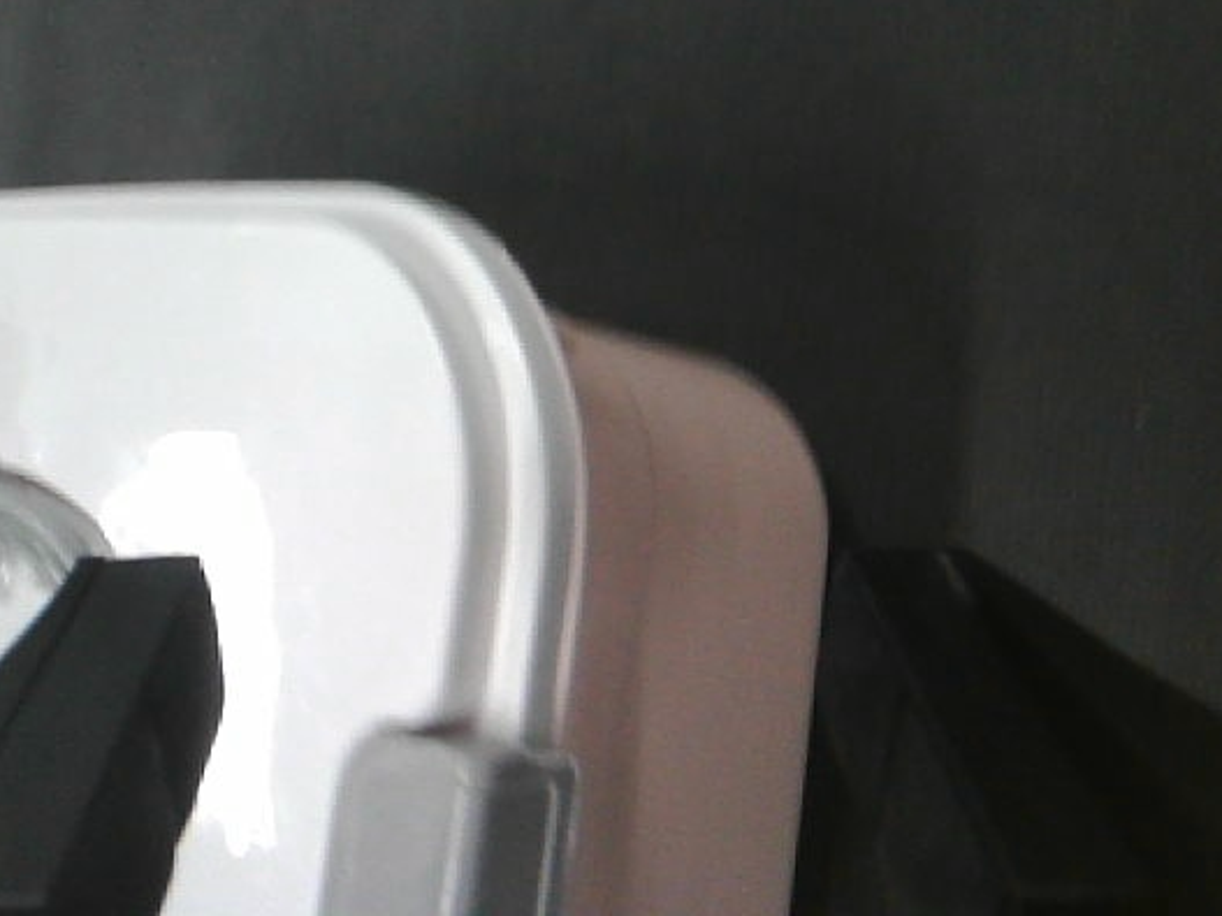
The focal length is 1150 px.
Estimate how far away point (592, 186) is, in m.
0.36
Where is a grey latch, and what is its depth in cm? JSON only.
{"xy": [455, 824], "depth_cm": 13.2}
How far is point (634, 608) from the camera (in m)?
0.18
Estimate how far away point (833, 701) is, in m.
0.11
